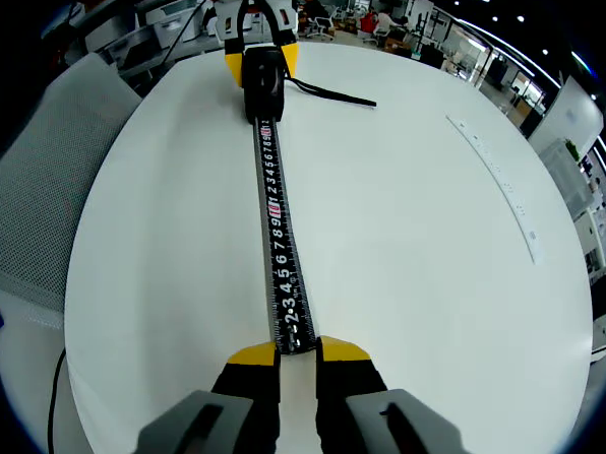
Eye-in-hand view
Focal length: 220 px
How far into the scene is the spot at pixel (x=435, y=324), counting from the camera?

That's 13.0 centimetres.

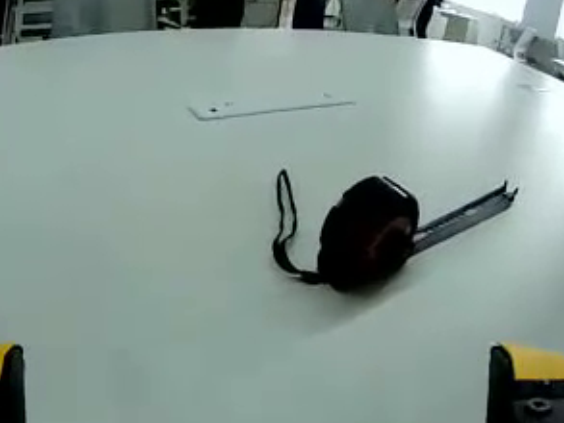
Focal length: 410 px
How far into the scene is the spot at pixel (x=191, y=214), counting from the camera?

That's 38.5 centimetres.

